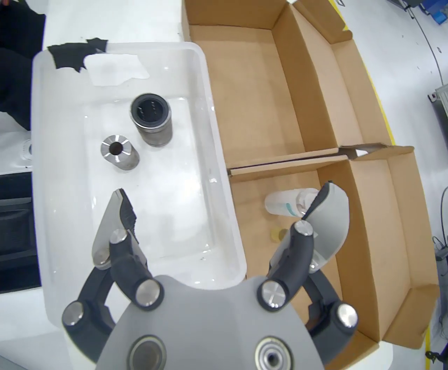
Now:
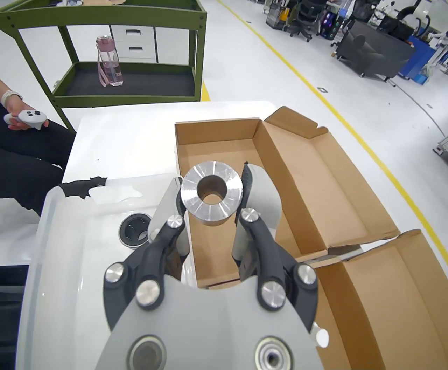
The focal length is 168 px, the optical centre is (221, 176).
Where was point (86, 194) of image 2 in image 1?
[82, 66]
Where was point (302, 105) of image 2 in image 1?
hidden
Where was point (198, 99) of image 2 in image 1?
out of view
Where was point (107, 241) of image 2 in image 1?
[111, 131]
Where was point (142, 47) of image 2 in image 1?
out of view
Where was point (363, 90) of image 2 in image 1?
[381, 13]
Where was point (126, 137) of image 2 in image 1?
[113, 10]
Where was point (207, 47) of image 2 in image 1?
out of view
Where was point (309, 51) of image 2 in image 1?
out of view
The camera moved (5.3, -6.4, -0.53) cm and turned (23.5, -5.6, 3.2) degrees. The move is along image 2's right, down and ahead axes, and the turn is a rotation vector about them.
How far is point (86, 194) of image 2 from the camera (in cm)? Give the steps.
Same point in image 1: (82, 66)
Lens distortion: too large to triangulate
Depth ~ 25.2 cm
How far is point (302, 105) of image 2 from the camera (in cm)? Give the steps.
Same point in image 1: hidden, so can't triangulate
Depth ~ 158.4 cm
